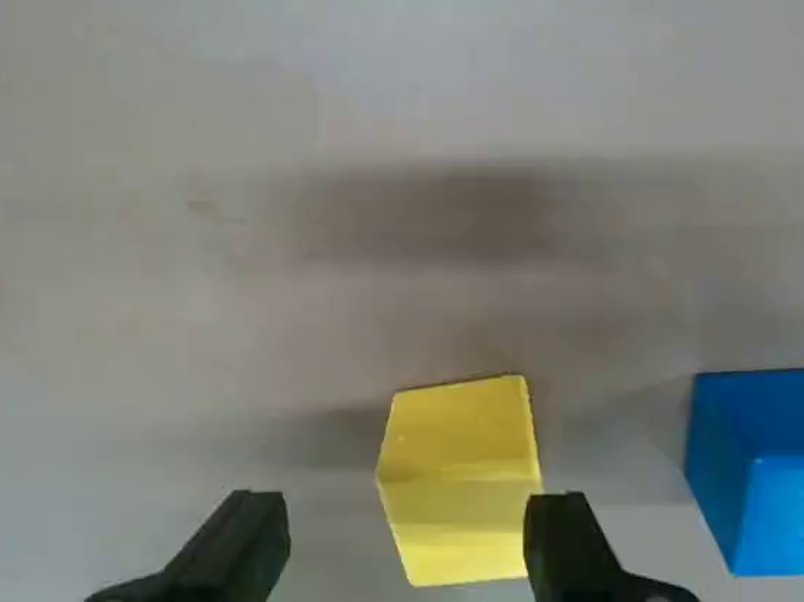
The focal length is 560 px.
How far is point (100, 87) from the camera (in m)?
0.167
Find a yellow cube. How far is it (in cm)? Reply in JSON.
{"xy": [459, 475], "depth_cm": 16.2}
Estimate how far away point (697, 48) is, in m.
0.156
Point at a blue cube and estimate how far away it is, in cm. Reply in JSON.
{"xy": [790, 469], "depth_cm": 15.8}
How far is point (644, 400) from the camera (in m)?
0.207
